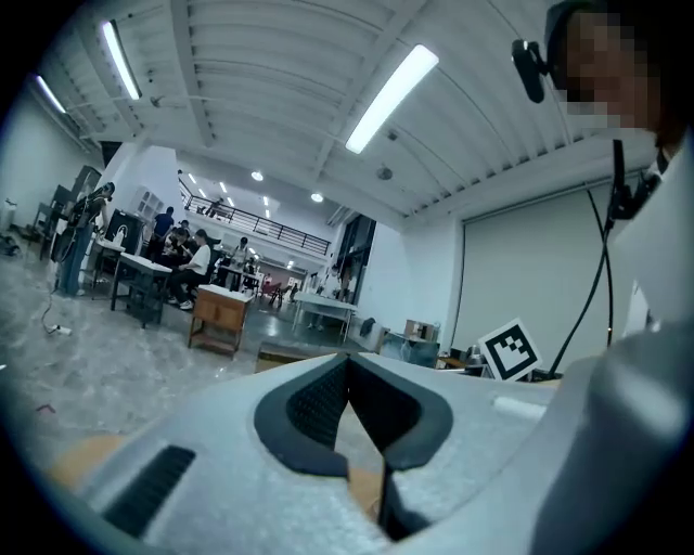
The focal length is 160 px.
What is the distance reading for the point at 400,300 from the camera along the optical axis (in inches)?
107.33

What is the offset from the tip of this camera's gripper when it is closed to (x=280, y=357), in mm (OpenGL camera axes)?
(-848, -1027, -1723)

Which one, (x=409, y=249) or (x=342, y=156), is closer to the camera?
(x=342, y=156)

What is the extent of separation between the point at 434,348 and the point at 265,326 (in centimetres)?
257.7

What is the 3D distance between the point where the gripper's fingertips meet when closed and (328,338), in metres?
3.17

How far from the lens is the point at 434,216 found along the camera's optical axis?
245.2 centimetres

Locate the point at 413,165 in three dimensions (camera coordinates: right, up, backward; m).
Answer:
(0.882, 1.414, -1.866)

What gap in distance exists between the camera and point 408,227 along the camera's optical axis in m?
3.09

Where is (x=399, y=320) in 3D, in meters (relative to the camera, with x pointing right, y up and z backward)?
(0.871, -0.817, -2.593)

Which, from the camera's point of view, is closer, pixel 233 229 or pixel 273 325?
pixel 273 325

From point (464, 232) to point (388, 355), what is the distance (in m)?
2.07

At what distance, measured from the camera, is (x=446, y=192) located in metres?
2.14

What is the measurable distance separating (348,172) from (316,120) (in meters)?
0.93

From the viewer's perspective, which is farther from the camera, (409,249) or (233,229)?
(233,229)

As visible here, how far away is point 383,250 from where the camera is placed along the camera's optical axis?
12.324 ft

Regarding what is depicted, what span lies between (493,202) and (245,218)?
5.82m

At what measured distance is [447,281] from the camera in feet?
6.58

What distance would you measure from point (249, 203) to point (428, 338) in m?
5.50

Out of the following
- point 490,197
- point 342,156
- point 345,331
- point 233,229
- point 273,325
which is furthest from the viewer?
point 233,229

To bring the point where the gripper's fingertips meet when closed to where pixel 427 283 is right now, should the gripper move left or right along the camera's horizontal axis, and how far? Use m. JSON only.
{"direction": "right", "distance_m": 1.201}

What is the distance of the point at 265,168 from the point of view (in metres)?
2.20

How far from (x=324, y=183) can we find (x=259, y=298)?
3.88 meters

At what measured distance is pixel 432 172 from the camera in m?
1.88

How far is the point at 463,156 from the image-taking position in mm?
1461

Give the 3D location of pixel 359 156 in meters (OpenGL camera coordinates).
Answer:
(0.166, 1.570, -1.963)

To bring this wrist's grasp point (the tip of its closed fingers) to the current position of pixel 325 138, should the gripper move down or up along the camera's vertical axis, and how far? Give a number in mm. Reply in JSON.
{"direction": "up", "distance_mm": 1619}

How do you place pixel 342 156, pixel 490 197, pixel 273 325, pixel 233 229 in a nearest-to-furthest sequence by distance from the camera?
pixel 490 197 < pixel 342 156 < pixel 273 325 < pixel 233 229
